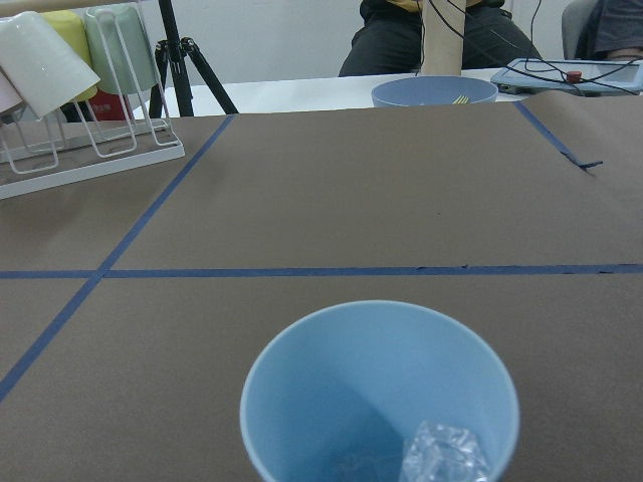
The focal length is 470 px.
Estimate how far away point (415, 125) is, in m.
0.588
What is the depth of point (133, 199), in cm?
46.2
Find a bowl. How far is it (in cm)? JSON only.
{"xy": [423, 89], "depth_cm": 82.5}
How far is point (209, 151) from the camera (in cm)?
56.5
